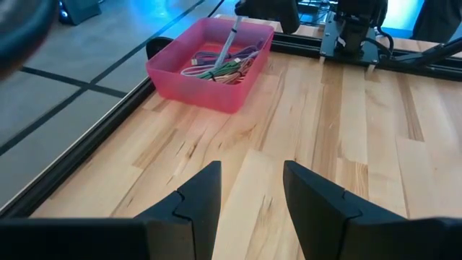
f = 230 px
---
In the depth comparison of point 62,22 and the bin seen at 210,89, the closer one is the bin seen at 210,89.
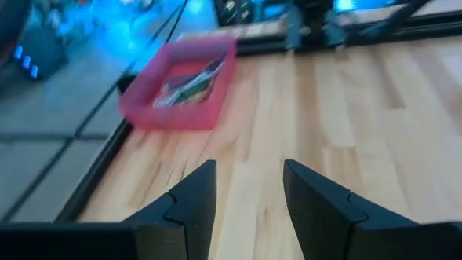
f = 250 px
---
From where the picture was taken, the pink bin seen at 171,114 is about 442 millimeters away.
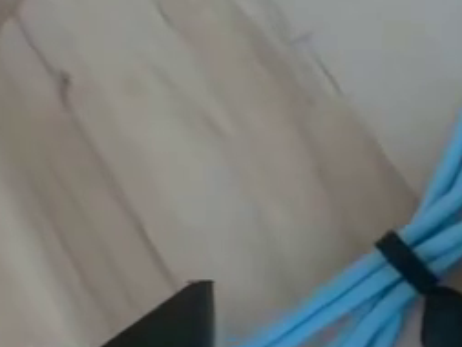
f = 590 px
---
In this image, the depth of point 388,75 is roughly 101 millimeters.
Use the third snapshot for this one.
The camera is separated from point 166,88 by 122 millimeters.
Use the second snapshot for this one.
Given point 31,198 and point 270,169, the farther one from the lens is point 31,198.
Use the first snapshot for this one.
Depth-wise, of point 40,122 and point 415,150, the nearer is point 415,150.
